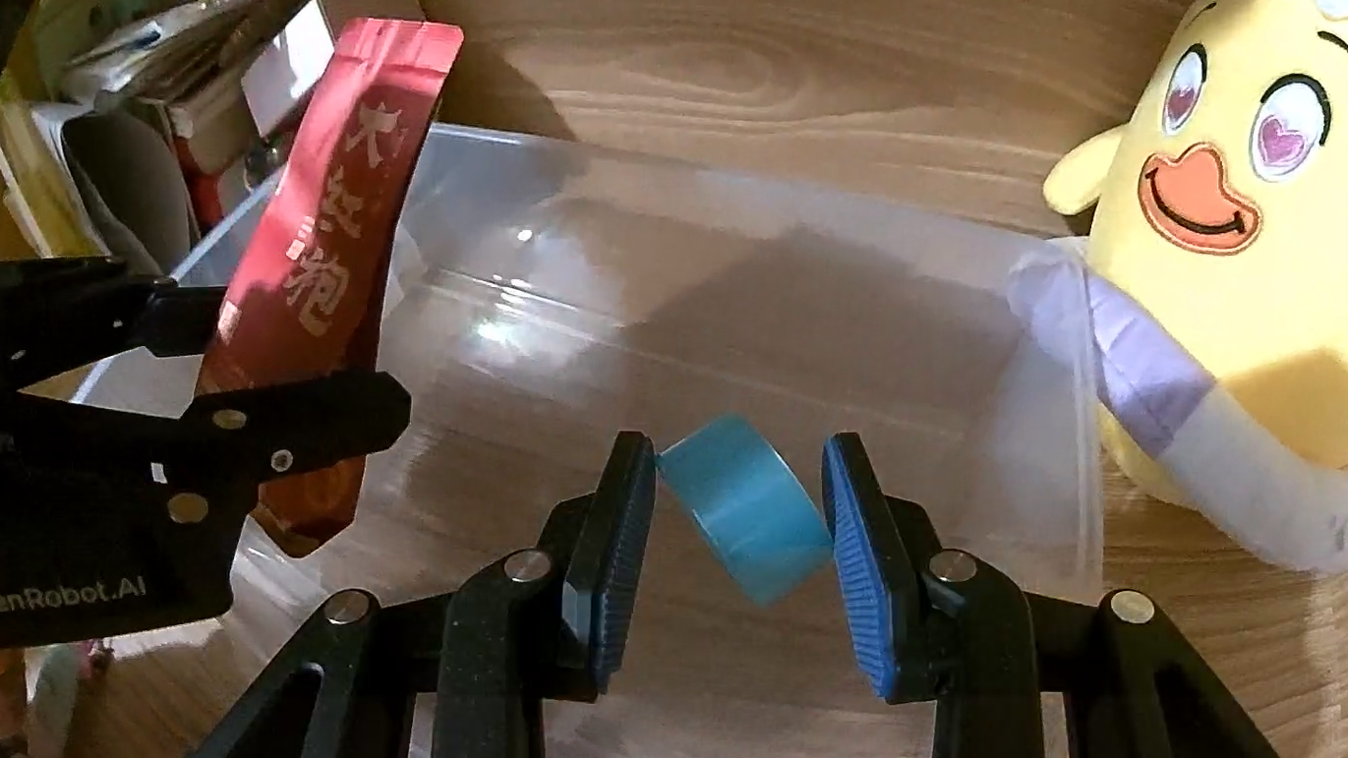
how far between the blue tape roll at pixel (745,499) and the yellow chick plush at pixel (1232,157)
[a] 14.5 centimeters
[b] 27.8 centimeters
Answer: [a]
Judging by the image, how wide do you think the blue tape roll is (centimeters)?
Answer: 1.9 centimeters.
How far is the blue tape roll from me, looking through this camera?
[a] 7.0 centimeters
[b] 10.3 centimeters
Answer: [b]
